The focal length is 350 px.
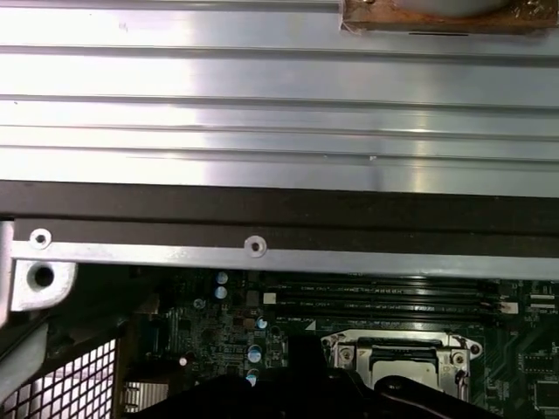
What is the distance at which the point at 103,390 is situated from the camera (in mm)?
174

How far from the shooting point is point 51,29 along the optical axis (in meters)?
0.268

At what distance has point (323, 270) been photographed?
7.6cm

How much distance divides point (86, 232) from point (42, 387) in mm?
92

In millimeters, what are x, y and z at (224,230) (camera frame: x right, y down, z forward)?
(-12, 3, 77)

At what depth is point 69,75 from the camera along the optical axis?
267 mm

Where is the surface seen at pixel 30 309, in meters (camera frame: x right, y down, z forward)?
(-0.058, 0.022, 0.080)

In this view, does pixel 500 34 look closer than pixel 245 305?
No

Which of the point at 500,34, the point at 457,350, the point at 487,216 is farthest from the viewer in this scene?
the point at 500,34

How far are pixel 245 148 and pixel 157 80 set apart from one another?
8.6 cm

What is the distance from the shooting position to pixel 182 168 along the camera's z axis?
266 mm

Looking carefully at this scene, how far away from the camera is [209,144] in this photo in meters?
0.265

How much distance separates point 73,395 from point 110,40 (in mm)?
247

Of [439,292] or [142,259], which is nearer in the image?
[142,259]

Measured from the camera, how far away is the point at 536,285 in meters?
0.220

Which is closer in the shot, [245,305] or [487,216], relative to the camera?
[487,216]

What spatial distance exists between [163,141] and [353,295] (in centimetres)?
17.8

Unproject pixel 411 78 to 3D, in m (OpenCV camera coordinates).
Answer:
(0.101, -0.104, 0.262)

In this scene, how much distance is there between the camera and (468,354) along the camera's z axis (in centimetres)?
21.2

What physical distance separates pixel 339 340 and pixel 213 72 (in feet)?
0.698

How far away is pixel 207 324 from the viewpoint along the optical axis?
222 mm

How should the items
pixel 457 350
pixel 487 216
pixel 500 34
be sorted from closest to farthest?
pixel 487 216 < pixel 457 350 < pixel 500 34
